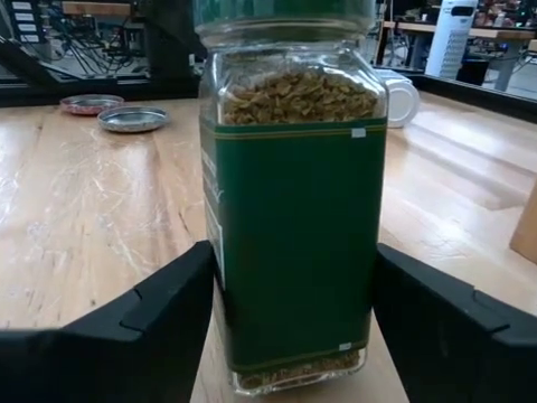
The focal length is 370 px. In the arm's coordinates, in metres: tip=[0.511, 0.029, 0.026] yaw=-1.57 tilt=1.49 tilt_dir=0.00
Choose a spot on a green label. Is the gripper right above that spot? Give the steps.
Green label: pixel (292, 236)
Spot straight below the gripper: (291, 261)
Offset right in the picture ≈ -0.002 m
Offset up in the picture ≈ -0.016 m (as if seen from straight overhead; perspective puts the point's pixel above the landing spot)
Picture right, in the arm's axes = (cos(yaw), sin(yaw)) = (cos(-1.57), sin(-1.57)) = (0.001, -1.000)
Picture up, in the arm's axes = (-sin(yaw), cos(yaw)) = (1.000, 0.001)
Move = offset right × picture right + offset up × picture up = -0.002 × (0.001, -1.000) + (-0.016) × (1.000, 0.001) = (-0.016, 0.002) m
Goal = tip + move = (0.511, 0.029) + (-0.016, 0.002) = (0.495, 0.031) m
Length of the move = √((-0.016)² + 0.002²) = 0.016 m
Lined up (within 0.02 m)? 0.016 < 0.02, so yes
